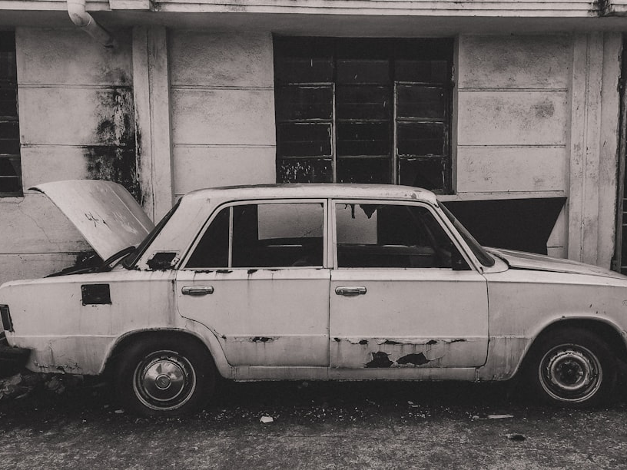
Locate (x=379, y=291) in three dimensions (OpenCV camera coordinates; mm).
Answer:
(446, 378, 4013)

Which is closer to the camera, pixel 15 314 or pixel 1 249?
pixel 15 314

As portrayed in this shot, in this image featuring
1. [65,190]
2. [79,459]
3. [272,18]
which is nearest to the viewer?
[79,459]

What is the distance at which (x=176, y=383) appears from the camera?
163 inches

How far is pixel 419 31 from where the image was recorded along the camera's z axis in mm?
6537

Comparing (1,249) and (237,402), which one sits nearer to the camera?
(237,402)

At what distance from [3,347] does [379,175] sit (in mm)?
4263

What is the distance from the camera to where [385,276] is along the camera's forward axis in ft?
13.2

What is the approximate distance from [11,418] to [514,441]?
348 centimetres

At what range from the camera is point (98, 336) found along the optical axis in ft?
13.3

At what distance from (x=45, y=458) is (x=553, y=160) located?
5718 millimetres

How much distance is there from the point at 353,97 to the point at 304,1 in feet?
4.37

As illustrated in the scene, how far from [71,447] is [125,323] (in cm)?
82

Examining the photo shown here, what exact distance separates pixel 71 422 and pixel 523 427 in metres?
3.10

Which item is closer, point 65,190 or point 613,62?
point 65,190

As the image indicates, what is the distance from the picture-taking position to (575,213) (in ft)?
21.8

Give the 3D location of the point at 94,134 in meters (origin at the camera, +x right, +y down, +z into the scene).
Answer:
(-2.31, -1.07, 6.42)

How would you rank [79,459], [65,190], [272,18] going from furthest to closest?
[272,18], [65,190], [79,459]

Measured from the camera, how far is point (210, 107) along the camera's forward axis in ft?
21.4

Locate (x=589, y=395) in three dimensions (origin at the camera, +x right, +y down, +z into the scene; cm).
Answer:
(193, 112, 414)

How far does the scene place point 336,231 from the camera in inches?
162

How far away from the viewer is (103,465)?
356 cm

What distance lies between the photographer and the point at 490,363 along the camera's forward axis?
4055mm
